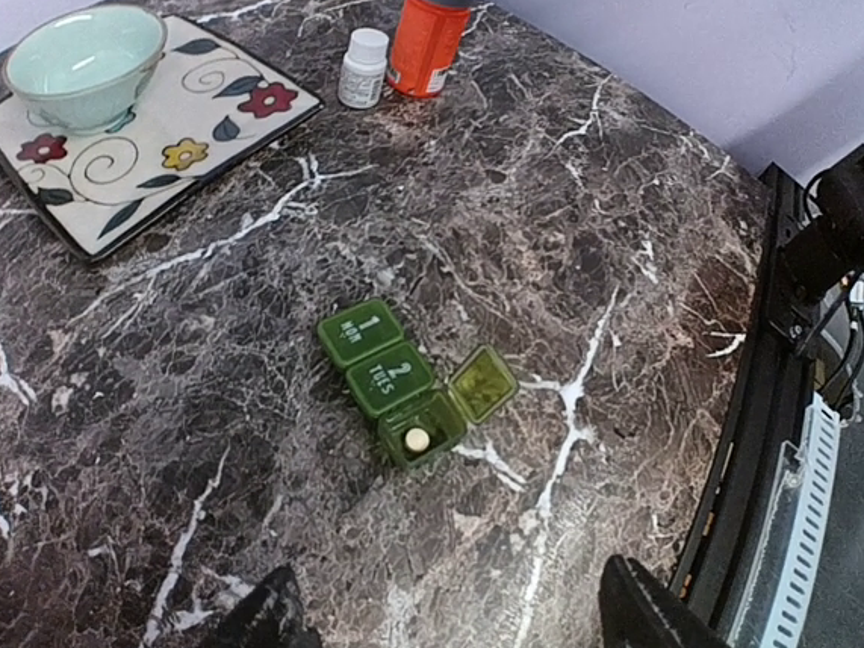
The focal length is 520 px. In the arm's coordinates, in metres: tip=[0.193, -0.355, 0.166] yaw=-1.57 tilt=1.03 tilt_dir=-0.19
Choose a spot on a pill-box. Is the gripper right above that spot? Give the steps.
Pill-box: pixel (391, 377)
Spot straight below the gripper: (362, 604)
Gap right in the picture ≈ 0.006 m
Gap up in the picture ≈ 0.108 m
Picture right, in the arm's axes = (cos(yaw), sin(yaw)) = (cos(-1.57), sin(-1.57)) = (0.001, -1.000)
Picture up, in the arm's axes = (-sin(yaw), cos(yaw)) = (1.000, 0.001)
Move = gap right * picture right + gap up * picture up = 0.006 * (0.001, -1.000) + 0.108 * (1.000, 0.001) = (0.108, -0.006) m
Goal = tip + move = (0.193, -0.355) + (0.108, -0.006) = (0.301, -0.361) m
Distance to move = sqrt(0.108^2 + (-0.006)^2) = 0.108 m
Lined up (within 0.02 m)? 0.108 >= 0.02, so no
